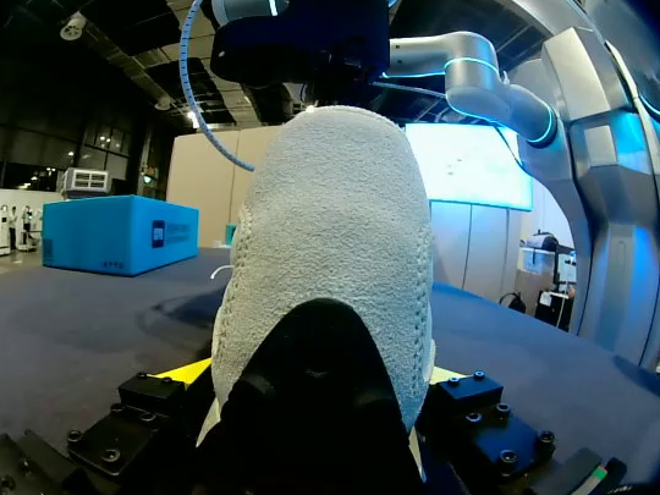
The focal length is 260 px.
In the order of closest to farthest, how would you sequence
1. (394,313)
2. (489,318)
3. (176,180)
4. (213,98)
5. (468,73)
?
1. (394,313)
2. (489,318)
3. (468,73)
4. (176,180)
5. (213,98)

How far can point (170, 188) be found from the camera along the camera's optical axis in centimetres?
238.8

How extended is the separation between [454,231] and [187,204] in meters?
2.751

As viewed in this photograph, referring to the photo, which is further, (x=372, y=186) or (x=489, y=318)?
(x=489, y=318)

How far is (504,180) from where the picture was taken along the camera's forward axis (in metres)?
1.581

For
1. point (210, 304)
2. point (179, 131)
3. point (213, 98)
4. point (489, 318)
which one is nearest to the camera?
point (210, 304)

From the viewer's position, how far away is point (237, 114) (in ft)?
16.042

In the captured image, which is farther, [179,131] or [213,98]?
[179,131]

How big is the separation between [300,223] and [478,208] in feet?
8.947

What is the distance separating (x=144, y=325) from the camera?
182 millimetres

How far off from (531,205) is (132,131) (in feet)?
23.245

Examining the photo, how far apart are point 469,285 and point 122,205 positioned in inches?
108.08

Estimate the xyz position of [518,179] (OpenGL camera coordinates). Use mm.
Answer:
(1424, 536, -1515)

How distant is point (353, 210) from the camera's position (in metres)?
0.070

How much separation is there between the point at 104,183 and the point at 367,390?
3.494 meters

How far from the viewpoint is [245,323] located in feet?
0.207

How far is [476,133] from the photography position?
1658mm

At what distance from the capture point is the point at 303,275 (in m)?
0.065

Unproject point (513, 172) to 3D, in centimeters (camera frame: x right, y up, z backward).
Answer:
(139.2, 58.3, -153.1)

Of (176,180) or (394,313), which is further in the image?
(176,180)

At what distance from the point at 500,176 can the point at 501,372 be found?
1.952m

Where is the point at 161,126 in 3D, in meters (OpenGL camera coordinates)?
(-3.970, 3.032, -4.783)

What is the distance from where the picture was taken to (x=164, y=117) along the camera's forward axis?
475.5cm
